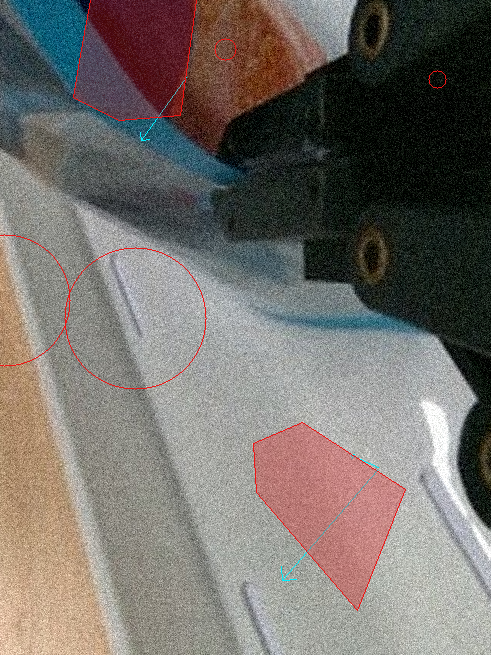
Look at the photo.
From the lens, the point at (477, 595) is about 15.3cm away.
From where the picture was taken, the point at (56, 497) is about 24.5cm away.
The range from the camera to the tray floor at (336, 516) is 17.2cm.
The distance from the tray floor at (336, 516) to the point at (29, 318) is 10.0cm.
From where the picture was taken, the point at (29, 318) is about 19.1cm away.
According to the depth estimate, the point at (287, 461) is 18.3cm from the camera.
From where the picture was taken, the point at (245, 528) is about 18.3cm away.
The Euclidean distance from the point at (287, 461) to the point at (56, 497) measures 10.4cm.
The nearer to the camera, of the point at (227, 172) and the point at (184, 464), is the point at (227, 172).
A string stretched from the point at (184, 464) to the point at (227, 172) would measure 11.5cm.
